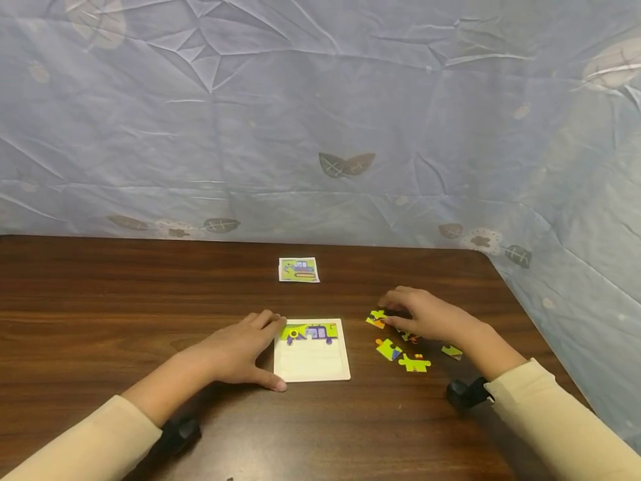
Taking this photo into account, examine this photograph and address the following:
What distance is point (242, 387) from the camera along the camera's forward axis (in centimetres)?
43.0

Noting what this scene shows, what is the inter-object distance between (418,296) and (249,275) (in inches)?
11.95

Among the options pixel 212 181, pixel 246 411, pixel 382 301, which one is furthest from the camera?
pixel 382 301

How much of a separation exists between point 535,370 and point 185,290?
52.1cm

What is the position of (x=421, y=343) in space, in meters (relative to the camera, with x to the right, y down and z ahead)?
(0.164, 0.186, 0.523)

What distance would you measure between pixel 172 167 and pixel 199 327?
27.7 centimetres

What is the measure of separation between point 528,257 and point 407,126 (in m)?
0.38

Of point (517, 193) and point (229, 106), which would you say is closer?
point (229, 106)

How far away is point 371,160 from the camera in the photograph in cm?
51.2

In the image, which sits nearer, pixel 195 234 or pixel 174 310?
pixel 174 310

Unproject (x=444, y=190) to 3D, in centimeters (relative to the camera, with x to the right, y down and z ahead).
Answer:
(22.3, -10.0, 58.3)

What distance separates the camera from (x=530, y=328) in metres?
0.57

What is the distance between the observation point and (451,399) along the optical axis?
444 millimetres

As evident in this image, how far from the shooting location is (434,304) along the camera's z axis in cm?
47.1

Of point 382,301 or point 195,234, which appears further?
point 195,234

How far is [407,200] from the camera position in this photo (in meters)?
0.60

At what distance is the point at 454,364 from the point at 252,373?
0.31 metres

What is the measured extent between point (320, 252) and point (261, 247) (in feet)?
0.41

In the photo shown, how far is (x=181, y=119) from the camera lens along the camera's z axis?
0.43 m

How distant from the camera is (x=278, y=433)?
0.40 m

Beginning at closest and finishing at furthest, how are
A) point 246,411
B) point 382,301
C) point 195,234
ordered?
point 246,411, point 382,301, point 195,234

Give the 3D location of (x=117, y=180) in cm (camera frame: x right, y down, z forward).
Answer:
(-32.4, -10.5, 50.9)

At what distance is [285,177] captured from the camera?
52.8cm
